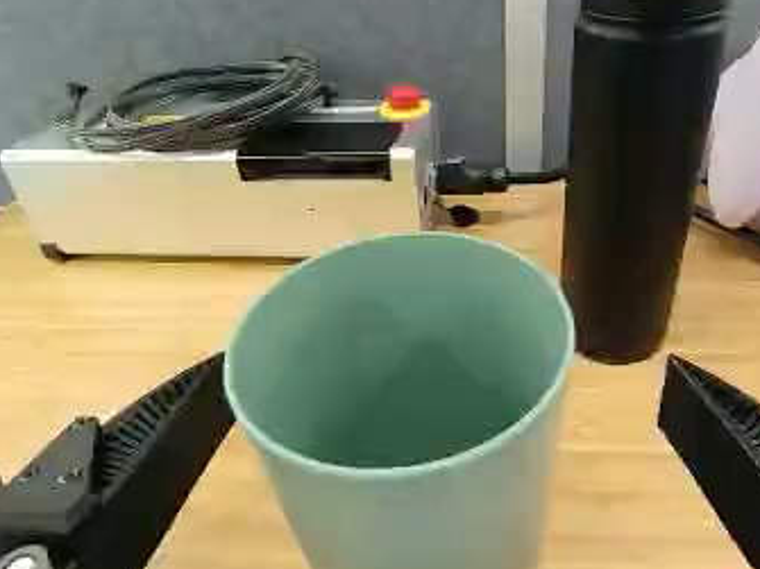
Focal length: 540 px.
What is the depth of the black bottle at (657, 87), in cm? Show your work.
Real size ≈ 6.7 cm
Edges: (573, 63), (713, 103)
Apparent size = √((713 - 573)² + (103 - 63)²) = 146 px
Depth = focal length · real size / apparent size = 540 · 6.7 / 146 = 24.8 cm
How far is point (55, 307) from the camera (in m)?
0.406
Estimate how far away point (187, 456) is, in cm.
14.8
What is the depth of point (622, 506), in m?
0.258
